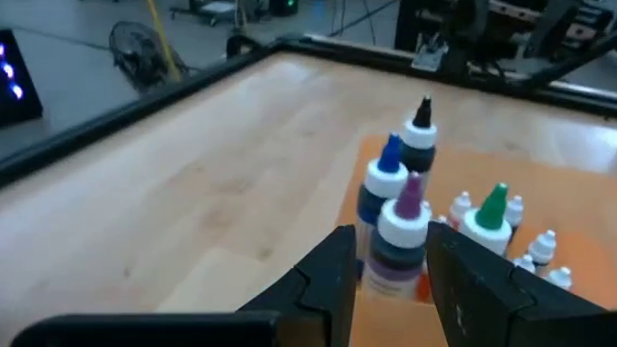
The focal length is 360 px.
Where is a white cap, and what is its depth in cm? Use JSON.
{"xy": [541, 249], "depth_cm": 27.1}
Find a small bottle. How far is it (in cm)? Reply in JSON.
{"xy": [461, 202], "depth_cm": 31.1}
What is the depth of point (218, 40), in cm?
365.1
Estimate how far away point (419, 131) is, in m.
0.295
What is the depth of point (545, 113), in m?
0.628
